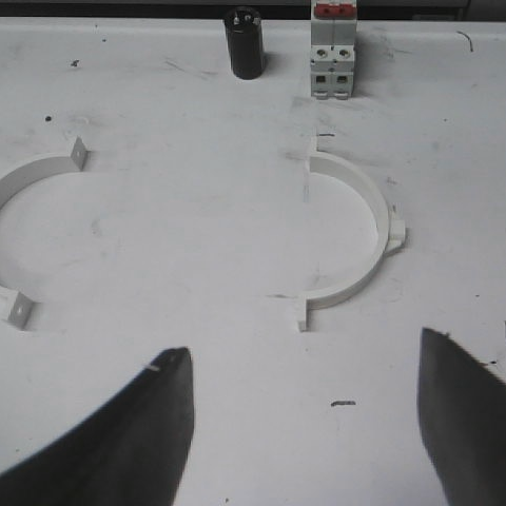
How far away along the pointing direction is the breaker from the gripper fingertips? Report lengths in centimetres. Tell me briefly.
=> About 33.1 cm.
Gripper needs to go left or right to reach the breaker? Tell me briefly.
=> My answer: right.
